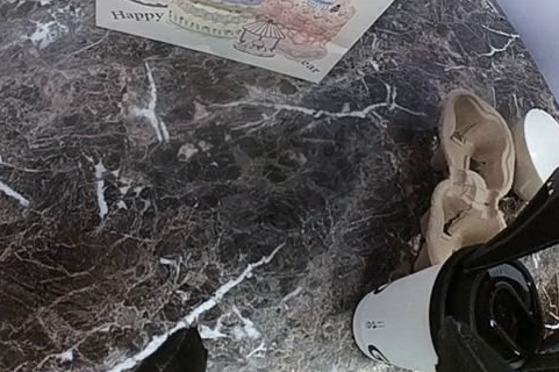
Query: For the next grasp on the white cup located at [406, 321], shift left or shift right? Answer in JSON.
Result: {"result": "right"}
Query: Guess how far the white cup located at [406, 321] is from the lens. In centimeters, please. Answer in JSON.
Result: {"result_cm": 22.0}
